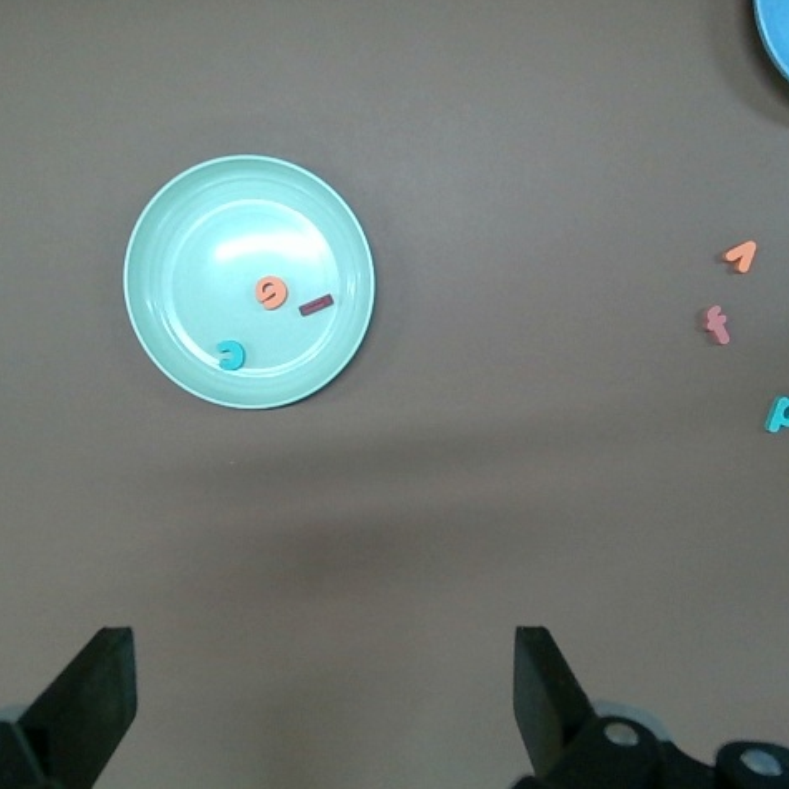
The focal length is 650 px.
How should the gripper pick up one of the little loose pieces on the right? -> Pinch it gently by its sides.
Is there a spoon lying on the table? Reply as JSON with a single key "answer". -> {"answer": "no"}
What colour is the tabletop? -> Greyish brown.
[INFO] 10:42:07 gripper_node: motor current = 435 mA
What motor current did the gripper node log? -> The gripper node logged a motor current of 435 mA.
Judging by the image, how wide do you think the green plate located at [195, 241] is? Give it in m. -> 0.198 m
